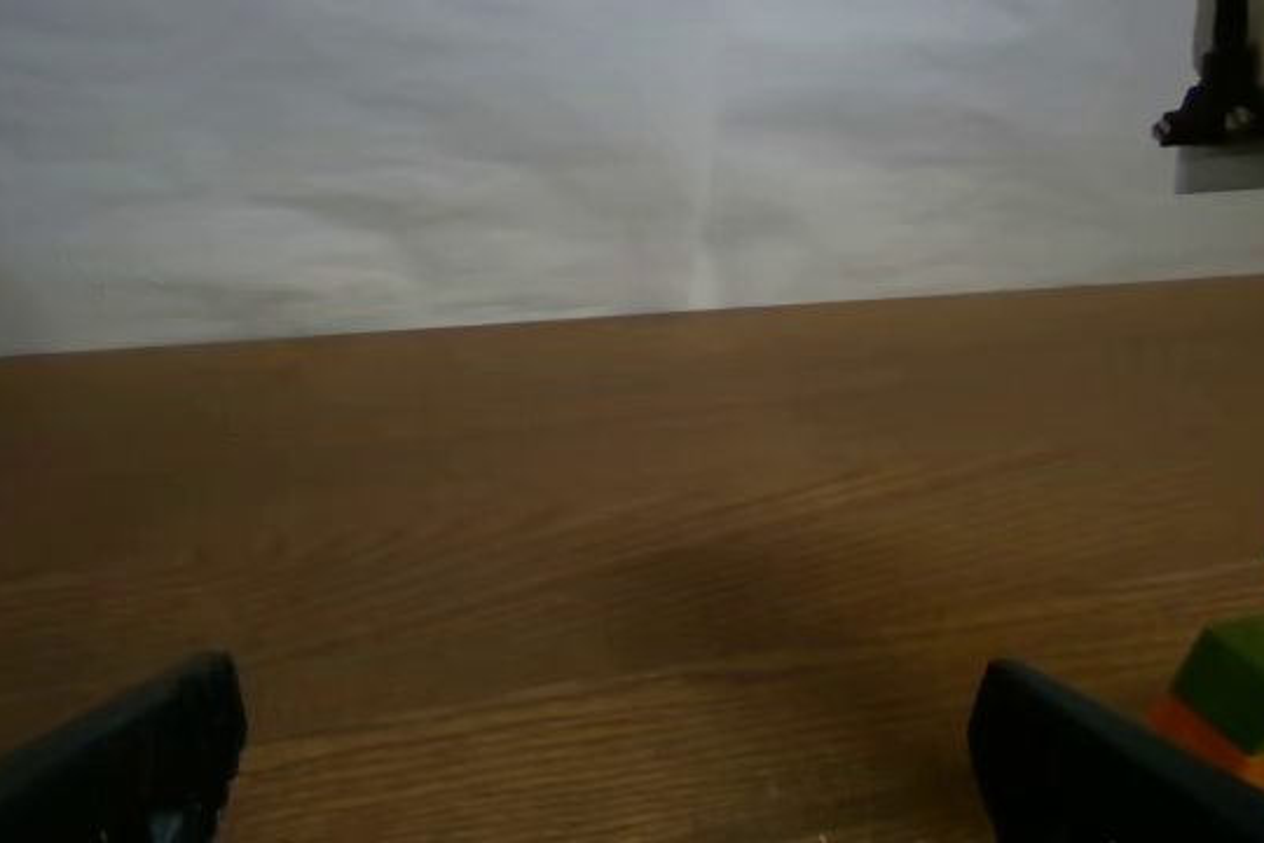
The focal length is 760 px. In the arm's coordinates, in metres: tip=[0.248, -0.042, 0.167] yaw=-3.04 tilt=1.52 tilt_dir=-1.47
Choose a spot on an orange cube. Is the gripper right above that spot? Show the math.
Orange cube: at (1211, 731)
Where the gripper would land: below the image
Error right in the image ≈ 0.182 m
Error up in the image ≈ 0.096 m
Image right, in the arm's axes = (cos(yaw), sin(yaw)) = (cos(-3.04), sin(-3.04)) = (-0.995, -0.101)
Image up, in the arm's axes = (-sin(yaw), cos(yaw)) = (0.101, -0.995)
Move = error right × image right + error up × image up = 0.182 × (-0.995, -0.101) + 0.096 × (0.101, -0.995) = (-0.171, -0.114) m
Target = tip + move = (0.248, -0.042) + (-0.171, -0.114) = (0.077, -0.156) m
Length of the move = √((-0.171)² + (-0.114)²) = 0.206 m
Lined up (within 0.02 m)? 0.206 ≥ 0.02, so no
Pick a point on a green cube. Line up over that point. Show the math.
Green cube: at (1262, 675)
Where the gripper would land: below the image
Error right in the image ≈ 0.184 m
Error up in the image ≈ 0.095 m
Image right, in the arm's axes = (cos(yaw), sin(yaw)) = (cos(-3.04), sin(-3.04)) = (-0.995, -0.101)
Image up, in the arm's axes = (-sin(yaw), cos(yaw)) = (0.101, -0.995)
Move = error right × image right + error up × image up = 0.184 × (-0.995, -0.101) + 0.095 × (0.101, -0.995) = (-0.173, -0.113) m
Target = tip + move = (0.248, -0.042) + (-0.173, -0.113) = (0.075, -0.155) m
Length of the move = √((-0.173)² + (-0.113)²) = 0.207 m
Already lined up (within 0.02 m)? 0.207 ≥ 0.02, so no
